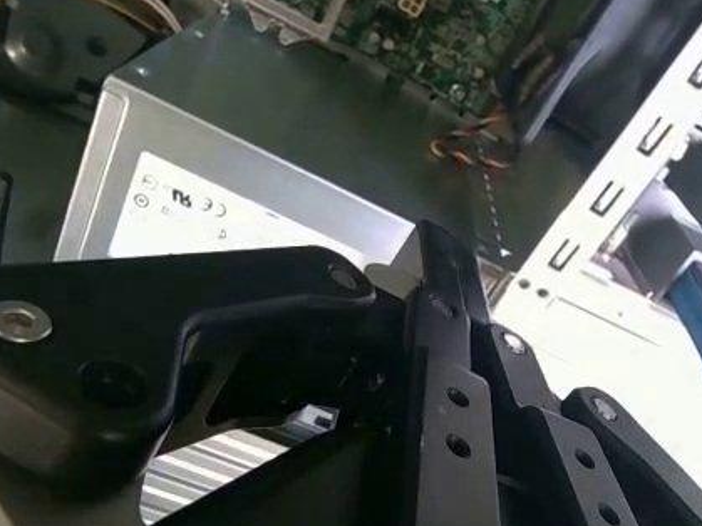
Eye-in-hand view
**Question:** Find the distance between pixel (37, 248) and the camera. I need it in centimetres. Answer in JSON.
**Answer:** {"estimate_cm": 25.4}

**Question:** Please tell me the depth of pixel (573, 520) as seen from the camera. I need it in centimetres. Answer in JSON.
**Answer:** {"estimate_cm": 7.6}

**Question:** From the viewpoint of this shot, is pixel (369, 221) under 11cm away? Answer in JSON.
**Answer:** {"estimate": false}

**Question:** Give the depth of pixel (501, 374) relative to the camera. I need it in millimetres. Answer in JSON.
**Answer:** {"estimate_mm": 109}

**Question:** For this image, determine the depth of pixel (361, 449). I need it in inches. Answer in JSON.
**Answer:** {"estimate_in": 3.3}

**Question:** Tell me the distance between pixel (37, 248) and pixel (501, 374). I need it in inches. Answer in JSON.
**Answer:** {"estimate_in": 8.0}

